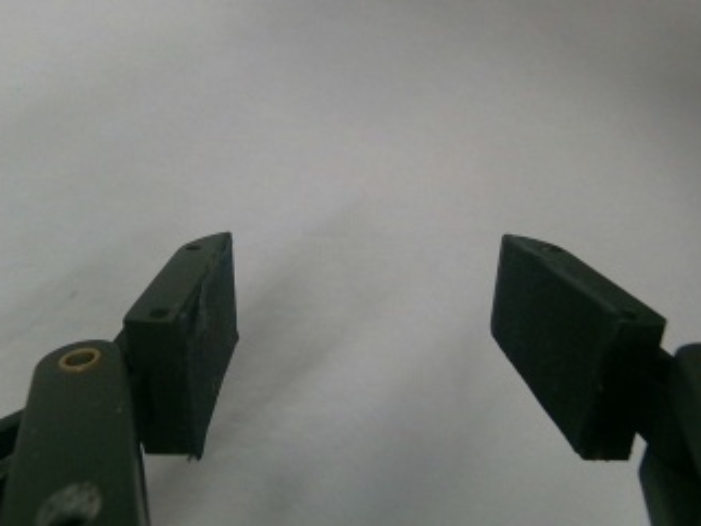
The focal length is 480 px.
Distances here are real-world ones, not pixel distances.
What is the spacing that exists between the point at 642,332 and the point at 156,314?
70 millimetres

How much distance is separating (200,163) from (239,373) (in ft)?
0.21

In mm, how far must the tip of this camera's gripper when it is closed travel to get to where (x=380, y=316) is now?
36

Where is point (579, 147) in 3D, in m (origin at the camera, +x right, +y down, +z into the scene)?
(0.091, -0.046, 0.197)

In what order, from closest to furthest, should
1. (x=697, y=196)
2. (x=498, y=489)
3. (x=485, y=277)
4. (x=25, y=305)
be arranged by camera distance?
(x=25, y=305)
(x=498, y=489)
(x=485, y=277)
(x=697, y=196)

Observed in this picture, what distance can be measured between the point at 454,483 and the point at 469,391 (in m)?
0.03

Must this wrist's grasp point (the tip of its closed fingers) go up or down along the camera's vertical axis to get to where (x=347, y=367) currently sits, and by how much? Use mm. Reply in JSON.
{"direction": "down", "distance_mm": 28}

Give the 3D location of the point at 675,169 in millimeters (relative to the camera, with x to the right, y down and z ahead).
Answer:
(137, -39, 210)

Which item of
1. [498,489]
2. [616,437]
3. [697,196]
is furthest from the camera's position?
[697,196]

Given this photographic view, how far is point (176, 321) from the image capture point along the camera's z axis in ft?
0.21

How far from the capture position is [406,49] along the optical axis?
188mm

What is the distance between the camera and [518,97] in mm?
197

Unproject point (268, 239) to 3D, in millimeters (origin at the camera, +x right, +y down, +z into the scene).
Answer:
(-25, -7, 143)

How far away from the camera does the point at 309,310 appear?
0.14 metres

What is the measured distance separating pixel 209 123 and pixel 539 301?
11.3 cm

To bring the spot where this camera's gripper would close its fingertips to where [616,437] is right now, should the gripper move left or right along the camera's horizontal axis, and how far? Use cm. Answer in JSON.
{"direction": "right", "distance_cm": 3.9}

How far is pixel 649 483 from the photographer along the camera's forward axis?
6.8 centimetres

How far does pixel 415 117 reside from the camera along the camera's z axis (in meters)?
0.18

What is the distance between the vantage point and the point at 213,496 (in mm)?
114

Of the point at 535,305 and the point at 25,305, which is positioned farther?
the point at 25,305

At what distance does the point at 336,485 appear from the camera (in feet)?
0.41

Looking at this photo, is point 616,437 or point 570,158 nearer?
point 616,437

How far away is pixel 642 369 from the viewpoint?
0.07 meters

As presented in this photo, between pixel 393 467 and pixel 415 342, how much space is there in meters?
0.04

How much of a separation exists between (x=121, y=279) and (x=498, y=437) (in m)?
0.12

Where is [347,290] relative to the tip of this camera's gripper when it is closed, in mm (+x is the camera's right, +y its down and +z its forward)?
(-3, 6, 32)

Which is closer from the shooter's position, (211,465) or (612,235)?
(211,465)
